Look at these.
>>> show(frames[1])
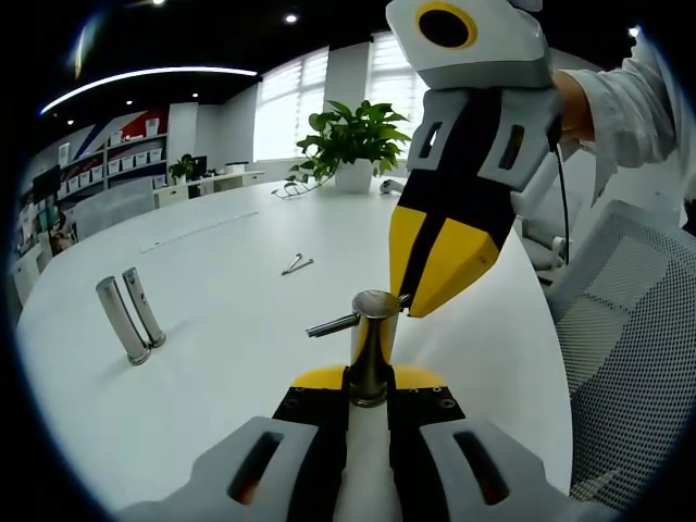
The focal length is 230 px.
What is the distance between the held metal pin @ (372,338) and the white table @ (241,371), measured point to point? Estimated: 3.8 inches.
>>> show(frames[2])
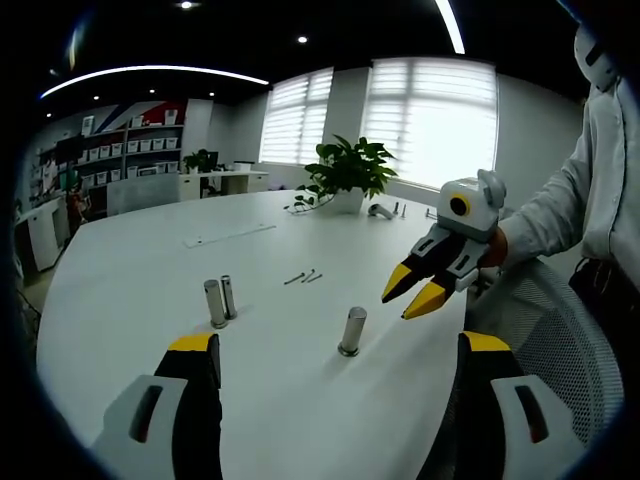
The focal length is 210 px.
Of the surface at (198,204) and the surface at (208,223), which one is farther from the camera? Farther: the surface at (198,204)
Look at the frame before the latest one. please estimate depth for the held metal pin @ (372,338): It's roughly 3.4 inches from the lens.
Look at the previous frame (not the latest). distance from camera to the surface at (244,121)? Approximately 132.8 inches.
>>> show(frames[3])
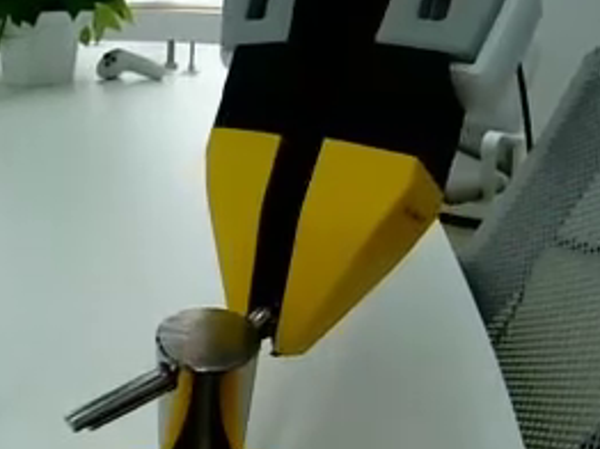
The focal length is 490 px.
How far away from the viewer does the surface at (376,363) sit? About 7.4 inches from the camera.
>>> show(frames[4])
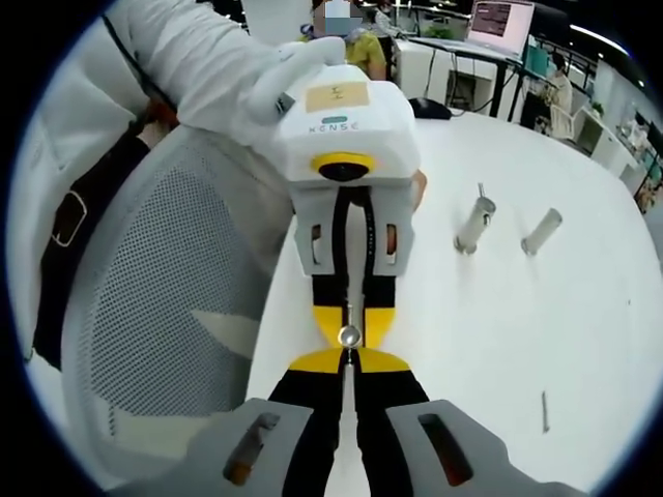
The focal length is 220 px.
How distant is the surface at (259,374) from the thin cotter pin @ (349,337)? ~4.3 inches
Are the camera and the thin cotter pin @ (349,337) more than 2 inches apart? yes
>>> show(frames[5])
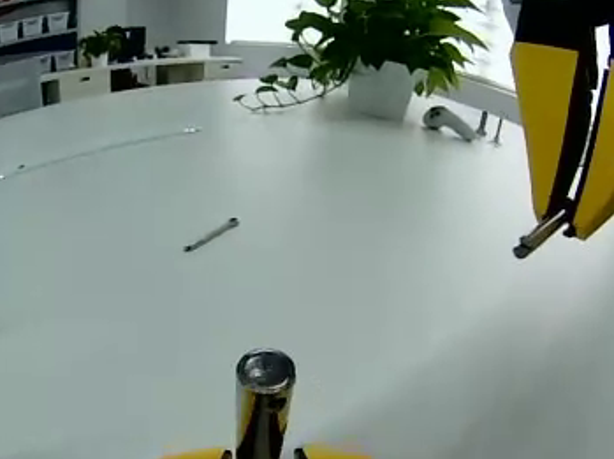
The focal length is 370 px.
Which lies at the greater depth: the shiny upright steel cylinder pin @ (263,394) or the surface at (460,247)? My answer is the surface at (460,247).
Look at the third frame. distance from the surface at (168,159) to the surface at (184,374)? About 12.9 inches.
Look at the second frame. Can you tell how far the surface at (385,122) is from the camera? Somewhere near 92.5 inches.
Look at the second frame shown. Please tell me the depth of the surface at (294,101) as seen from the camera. The surface at (294,101) sits about 125.9 inches away.
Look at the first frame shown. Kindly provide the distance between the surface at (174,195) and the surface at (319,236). It's about 104.2 inches.
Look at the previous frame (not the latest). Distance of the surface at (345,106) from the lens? I'd say 2.8 inches.
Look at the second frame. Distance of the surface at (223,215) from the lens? Roughly 27.5 inches from the viewpoint.
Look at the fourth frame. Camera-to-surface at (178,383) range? 5.2 inches from the camera.
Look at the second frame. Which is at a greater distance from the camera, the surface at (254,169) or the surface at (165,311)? The surface at (254,169) is farther.
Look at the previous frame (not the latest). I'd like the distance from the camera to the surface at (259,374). It's about 6.5 inches away.
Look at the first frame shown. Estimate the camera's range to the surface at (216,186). Approximately 116.8 inches.
